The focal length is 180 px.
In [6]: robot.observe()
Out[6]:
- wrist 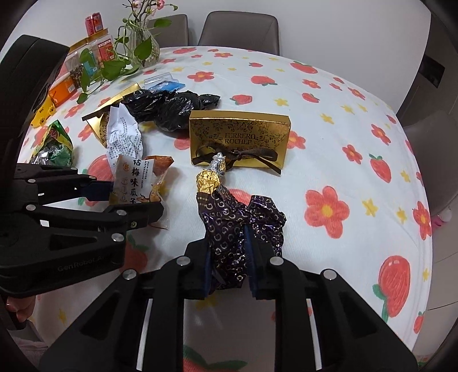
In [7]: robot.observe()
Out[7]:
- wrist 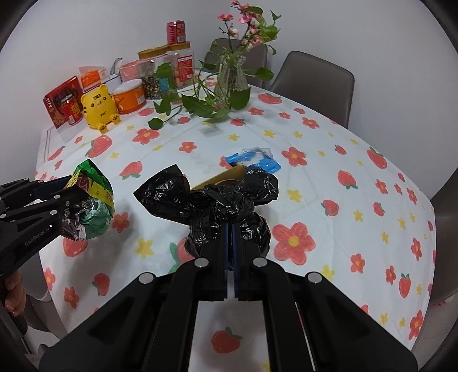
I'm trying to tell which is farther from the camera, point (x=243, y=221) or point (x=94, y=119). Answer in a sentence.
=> Between point (x=243, y=221) and point (x=94, y=119), the more distant from the lens is point (x=94, y=119).
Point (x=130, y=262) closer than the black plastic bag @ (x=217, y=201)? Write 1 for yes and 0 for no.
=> 0
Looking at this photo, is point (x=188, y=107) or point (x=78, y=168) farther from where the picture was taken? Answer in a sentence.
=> Comparing point (x=78, y=168) and point (x=188, y=107), the more distant object is point (x=188, y=107).
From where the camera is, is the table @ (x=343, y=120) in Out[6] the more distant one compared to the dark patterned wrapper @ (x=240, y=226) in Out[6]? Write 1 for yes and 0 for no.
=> 1
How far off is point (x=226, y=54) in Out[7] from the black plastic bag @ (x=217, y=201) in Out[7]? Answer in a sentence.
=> The actual distance between the black plastic bag @ (x=217, y=201) in Out[7] and point (x=226, y=54) in Out[7] is close to 0.390 m.
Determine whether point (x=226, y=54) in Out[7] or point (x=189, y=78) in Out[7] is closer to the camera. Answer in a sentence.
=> In the depth comparison of point (x=226, y=54) in Out[7] and point (x=189, y=78) in Out[7], the closer one is point (x=226, y=54) in Out[7].
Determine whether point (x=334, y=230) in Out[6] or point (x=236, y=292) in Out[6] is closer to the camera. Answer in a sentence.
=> Comparing point (x=334, y=230) in Out[6] with point (x=236, y=292) in Out[6], the nearer to the camera is point (x=236, y=292) in Out[6].
